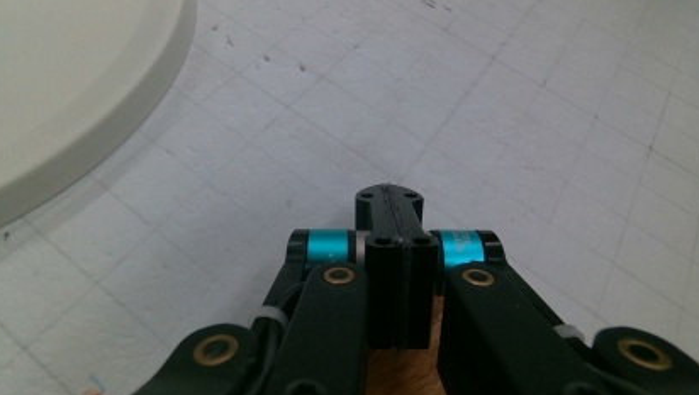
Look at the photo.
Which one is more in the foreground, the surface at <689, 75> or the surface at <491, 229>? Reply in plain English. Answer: Out of the surface at <689, 75> and the surface at <491, 229>, closest to the camera is the surface at <491, 229>.
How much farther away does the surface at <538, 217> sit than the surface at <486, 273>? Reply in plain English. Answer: The difference in camera distance, the surface at <538, 217> minus the surface at <486, 273>, is 56 millimeters.
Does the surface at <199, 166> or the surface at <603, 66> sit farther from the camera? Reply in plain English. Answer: Ranking the surface at <199, 166> and the surface at <603, 66> by depth, the farther comes out as the surface at <603, 66>.
